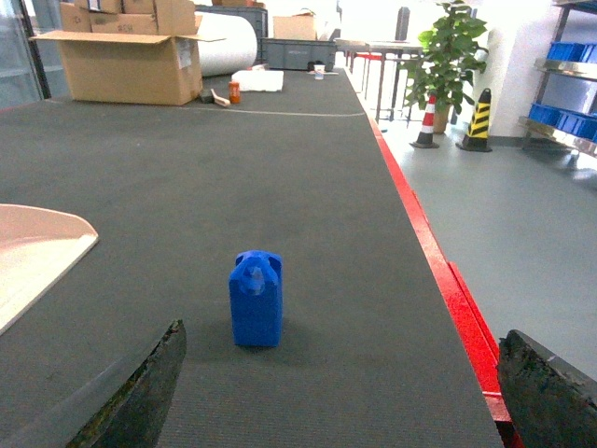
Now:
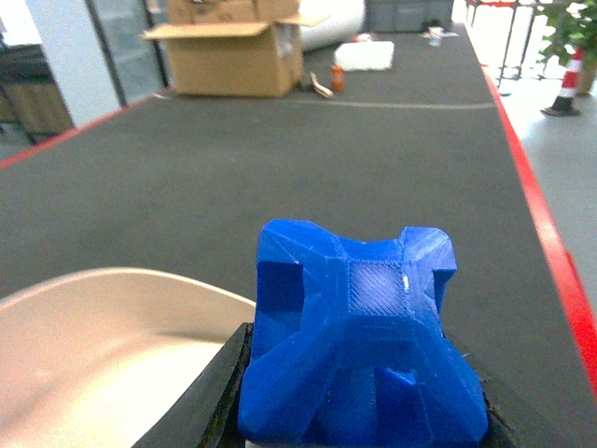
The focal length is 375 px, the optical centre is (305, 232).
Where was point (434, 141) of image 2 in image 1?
[318, 134]
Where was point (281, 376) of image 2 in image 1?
moved
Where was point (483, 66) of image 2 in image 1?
[358, 94]
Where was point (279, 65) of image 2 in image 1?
[180, 76]
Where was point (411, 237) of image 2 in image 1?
moved
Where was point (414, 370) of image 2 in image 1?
moved
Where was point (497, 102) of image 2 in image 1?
[367, 112]
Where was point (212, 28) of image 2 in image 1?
[111, 35]
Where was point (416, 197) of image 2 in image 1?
[304, 166]
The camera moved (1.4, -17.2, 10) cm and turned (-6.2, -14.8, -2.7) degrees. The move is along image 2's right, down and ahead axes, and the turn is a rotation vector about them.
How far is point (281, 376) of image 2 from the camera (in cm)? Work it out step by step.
In image 1: it moved, so can't triangulate
Estimated depth ~ 6.7 cm
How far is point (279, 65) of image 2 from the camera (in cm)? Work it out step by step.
In image 1: (180, 76)
Lens distortion: small
With the camera's turn undone = (180, 76) rotated by (6.2, 14.8, 2.7) degrees = (286, 31)
Shift in y = 31 - 65 = -34 px
Pixels from centre = 31 - 232 = -201 px
Depth = (focal length * move down - pixels from centre * move ahead) / shift = (375 * (-17.2) - (-201) * 10) / (-34) = (-6450 - (-2010)) / (-34) = -4440 / (-34) = 130.6 cm
